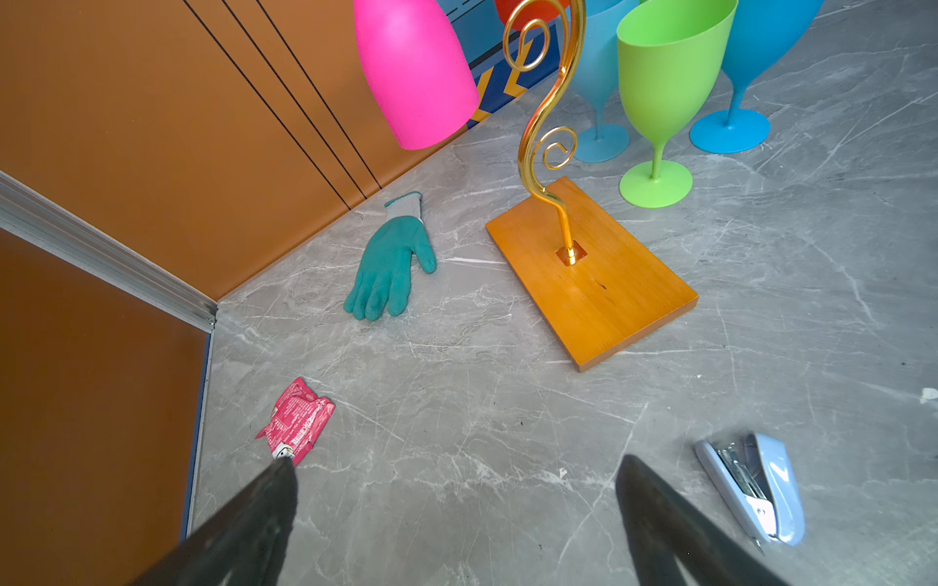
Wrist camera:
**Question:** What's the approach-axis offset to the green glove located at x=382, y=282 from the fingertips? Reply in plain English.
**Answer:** The green glove located at x=382, y=282 lies ahead of the gripper tips, along the gripper axis, by 34.5 centimetres.

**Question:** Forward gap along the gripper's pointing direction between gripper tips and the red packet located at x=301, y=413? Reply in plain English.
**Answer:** In the pointing direction, the distance still to close between the jaws and the red packet located at x=301, y=413 is 22.7 centimetres.

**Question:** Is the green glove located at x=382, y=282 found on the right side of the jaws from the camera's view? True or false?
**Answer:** false

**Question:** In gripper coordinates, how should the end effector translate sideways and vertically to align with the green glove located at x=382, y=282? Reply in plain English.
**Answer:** The in-plane displacement from the gripper axis to the green glove located at x=382, y=282 amounts to 9.7 centimetres left and 10.8 centimetres down.

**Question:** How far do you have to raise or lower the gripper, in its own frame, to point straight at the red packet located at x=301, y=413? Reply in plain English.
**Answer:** The gripper's vertical error to the red packet located at x=301, y=413, expressed in its own frame, is 21.3 centimetres down.

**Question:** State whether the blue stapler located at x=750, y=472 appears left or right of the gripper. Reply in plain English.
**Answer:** In the photo, the blue stapler located at x=750, y=472 is found to the right of the gripper.

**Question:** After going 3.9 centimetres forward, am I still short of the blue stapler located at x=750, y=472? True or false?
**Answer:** true

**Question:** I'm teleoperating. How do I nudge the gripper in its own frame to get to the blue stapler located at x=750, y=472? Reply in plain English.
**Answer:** The TCP reaches the blue stapler located at x=750, y=472 after a tool-frame translation of 19.6 centimetres right, 11.3 centimetres down and 8.0 centimetres forward.

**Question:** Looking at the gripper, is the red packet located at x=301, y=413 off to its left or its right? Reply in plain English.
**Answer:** The red packet located at x=301, y=413 is positioned to the gripper's left.

